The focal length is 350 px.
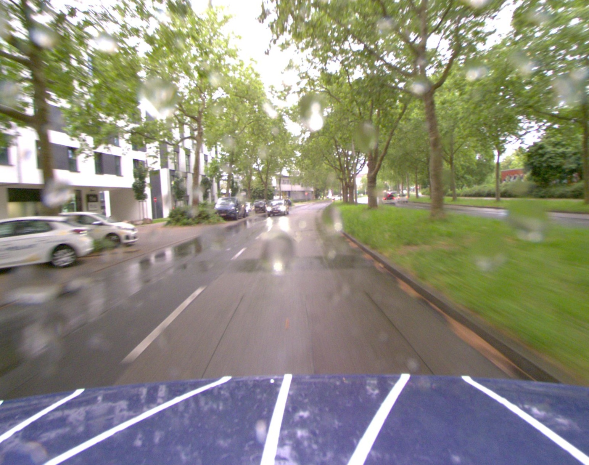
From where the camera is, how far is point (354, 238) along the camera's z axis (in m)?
12.9

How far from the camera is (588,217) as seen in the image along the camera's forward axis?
65.8 feet

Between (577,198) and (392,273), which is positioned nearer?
(392,273)

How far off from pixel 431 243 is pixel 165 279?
7.49m

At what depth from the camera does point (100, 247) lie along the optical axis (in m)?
11.8

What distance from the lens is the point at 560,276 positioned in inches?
228

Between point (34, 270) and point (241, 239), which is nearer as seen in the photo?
point (34, 270)

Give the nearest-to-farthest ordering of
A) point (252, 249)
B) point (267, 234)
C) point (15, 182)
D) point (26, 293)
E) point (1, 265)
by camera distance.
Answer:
point (26, 293) → point (1, 265) → point (252, 249) → point (267, 234) → point (15, 182)

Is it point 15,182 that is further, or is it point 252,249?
point 15,182

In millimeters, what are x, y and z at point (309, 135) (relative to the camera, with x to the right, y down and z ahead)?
(1689, -10848, 37708)

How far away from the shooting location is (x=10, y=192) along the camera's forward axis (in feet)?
85.1

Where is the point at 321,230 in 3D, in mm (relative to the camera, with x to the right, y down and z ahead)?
(1517, -165, 20371)

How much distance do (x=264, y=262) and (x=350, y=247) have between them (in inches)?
168

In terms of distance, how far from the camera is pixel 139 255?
39.6ft

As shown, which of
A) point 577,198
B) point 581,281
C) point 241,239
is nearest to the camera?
point 581,281

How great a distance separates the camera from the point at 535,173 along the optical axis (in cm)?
3729

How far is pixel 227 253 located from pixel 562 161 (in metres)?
37.7

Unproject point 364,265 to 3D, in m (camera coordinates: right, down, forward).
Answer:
(1.93, 0.87, 9.71)

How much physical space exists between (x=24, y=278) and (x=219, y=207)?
19.8m

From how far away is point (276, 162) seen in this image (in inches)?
2415

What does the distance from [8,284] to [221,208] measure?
20336 millimetres

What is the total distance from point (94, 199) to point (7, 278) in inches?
1151

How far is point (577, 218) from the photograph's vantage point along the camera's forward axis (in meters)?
20.8
